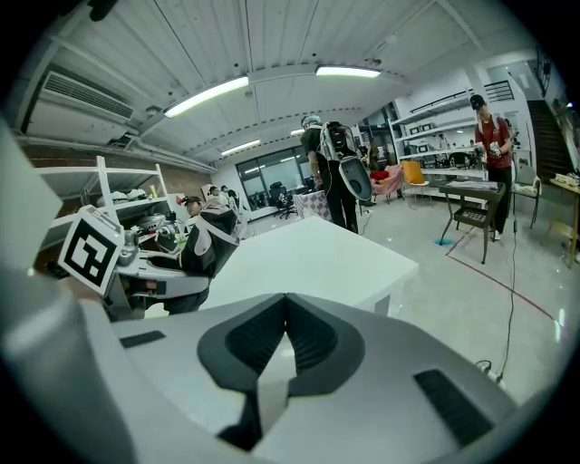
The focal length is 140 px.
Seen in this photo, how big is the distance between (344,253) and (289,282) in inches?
6.44

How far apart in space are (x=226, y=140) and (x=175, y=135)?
4.544 ft

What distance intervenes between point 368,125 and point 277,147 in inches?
174.10

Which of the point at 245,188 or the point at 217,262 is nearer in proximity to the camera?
the point at 217,262

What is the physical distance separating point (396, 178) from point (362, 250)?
346.4cm

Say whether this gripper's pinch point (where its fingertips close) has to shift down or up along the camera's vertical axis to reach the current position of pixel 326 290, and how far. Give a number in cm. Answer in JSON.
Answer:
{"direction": "down", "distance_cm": 6.9}

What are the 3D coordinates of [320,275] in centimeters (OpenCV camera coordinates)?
(7.1, 10.8, 29.7)

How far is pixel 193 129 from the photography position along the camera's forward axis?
225.1 centimetres

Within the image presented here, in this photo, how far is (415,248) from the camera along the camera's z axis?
123.0cm

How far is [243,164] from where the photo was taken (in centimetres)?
446.1

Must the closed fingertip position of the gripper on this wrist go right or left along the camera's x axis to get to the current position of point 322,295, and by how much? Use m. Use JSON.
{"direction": "right", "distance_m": 0.070}

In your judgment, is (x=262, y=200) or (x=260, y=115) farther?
(x=262, y=200)

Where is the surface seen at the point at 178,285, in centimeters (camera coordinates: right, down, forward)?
(-14.1, 7.3, 14.0)

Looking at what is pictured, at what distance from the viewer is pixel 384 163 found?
17.001ft

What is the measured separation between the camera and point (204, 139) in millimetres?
2899

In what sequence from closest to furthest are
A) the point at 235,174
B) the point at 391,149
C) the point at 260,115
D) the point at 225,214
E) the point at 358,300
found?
1. the point at 225,214
2. the point at 358,300
3. the point at 260,115
4. the point at 235,174
5. the point at 391,149

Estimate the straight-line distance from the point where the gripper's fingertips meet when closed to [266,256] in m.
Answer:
0.37

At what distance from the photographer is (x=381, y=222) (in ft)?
6.74

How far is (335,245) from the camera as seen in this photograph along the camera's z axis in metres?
0.40

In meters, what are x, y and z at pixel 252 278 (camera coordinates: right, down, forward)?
(-0.102, 0.141, 0.362)

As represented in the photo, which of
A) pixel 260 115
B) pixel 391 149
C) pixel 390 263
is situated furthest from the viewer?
pixel 391 149

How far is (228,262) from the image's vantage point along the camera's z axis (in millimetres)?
505

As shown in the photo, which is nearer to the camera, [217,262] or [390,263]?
[217,262]

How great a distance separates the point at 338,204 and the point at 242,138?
352.5 centimetres

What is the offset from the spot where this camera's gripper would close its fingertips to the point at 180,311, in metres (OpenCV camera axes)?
(-0.150, 0.067, 0.042)

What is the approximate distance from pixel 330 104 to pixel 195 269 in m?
4.57

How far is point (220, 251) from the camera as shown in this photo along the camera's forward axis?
0.593ft
